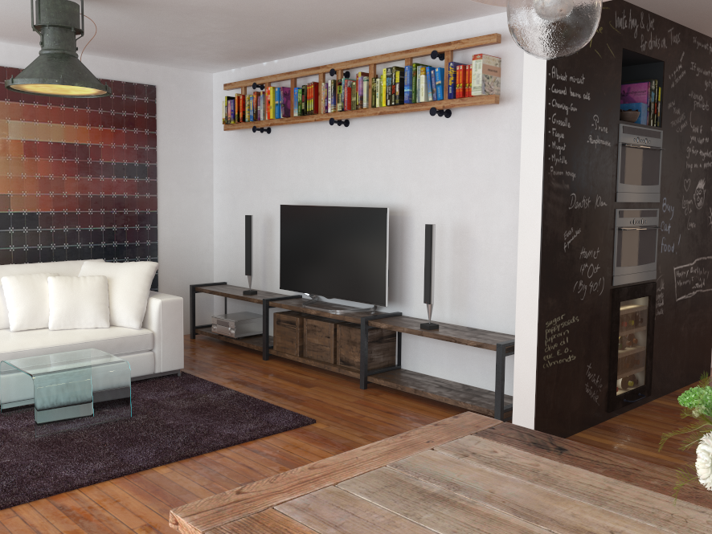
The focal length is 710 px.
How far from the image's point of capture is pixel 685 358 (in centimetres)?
514

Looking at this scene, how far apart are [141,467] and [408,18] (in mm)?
3151

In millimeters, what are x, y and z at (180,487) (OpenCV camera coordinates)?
(-811, 1017, 3315)

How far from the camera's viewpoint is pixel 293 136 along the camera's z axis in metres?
5.99

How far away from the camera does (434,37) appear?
15.8ft

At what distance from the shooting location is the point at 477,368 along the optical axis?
474 centimetres

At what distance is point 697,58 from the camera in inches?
192

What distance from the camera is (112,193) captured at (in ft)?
20.4

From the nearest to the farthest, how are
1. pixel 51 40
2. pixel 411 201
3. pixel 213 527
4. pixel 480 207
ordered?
pixel 213 527
pixel 51 40
pixel 480 207
pixel 411 201

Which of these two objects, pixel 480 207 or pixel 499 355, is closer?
pixel 499 355

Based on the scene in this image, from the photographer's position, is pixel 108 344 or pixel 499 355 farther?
pixel 108 344

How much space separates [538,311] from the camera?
375 centimetres

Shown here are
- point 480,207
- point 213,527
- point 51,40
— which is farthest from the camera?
point 480,207

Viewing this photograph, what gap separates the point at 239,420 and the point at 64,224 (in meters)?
2.77

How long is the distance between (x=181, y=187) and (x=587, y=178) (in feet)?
13.2

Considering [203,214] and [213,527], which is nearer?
[213,527]

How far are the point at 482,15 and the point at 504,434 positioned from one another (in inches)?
132

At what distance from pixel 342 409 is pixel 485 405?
90 centimetres

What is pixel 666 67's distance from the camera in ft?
15.0

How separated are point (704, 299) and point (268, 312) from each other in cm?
335

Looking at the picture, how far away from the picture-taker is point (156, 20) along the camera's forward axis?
475 centimetres

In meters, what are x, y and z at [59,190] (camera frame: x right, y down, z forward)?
(-2.46, -0.63, 5.91)

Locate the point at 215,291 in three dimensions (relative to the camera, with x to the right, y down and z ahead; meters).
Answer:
(-1.25, 0.21, 6.38)
